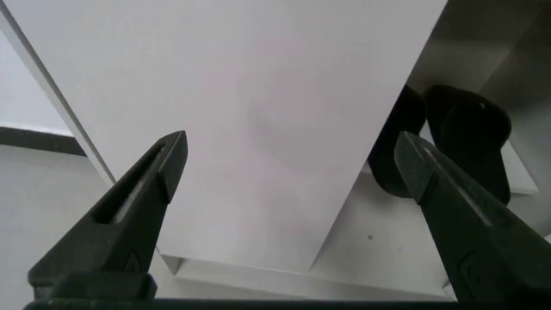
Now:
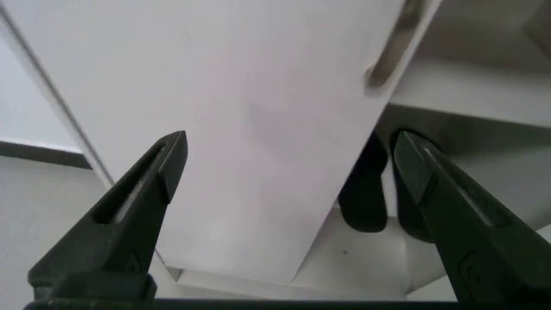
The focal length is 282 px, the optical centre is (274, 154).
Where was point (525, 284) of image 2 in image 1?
on the gripper
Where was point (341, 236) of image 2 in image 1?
[364, 220]
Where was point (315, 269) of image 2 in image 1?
[336, 256]
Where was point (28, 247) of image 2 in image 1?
[19, 242]
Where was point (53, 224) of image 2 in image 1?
[47, 217]
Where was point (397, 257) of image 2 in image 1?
[430, 243]
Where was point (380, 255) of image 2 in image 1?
[411, 240]
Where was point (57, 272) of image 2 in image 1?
on the gripper
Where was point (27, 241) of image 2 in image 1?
[18, 236]
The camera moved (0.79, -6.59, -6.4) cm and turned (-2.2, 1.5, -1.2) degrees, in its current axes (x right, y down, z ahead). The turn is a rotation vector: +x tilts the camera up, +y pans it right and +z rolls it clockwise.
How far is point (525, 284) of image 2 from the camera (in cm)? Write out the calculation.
In image 1: it moves with the camera, so can't triangulate
Depth by eye ~ 6.2 cm
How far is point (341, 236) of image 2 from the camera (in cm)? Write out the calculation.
In image 1: (364, 220)
Lens distortion: small
Corrected for the turn = (364, 220) rotated by (2.2, -1.5, 1.2) degrees = (354, 210)
Disparity in y = 210 - 236 = -26 px
Pixels from centre = 210 - 154 = 56 px
Depth = (focal length * move down - pixels from centre * move ahead) / disparity = (282 * (-6.59) - 56 * (-6.4)) / (-26) = (-1858.38 - (-358.4)) / (-26) = -1499.98 / (-26) = 57.7 cm
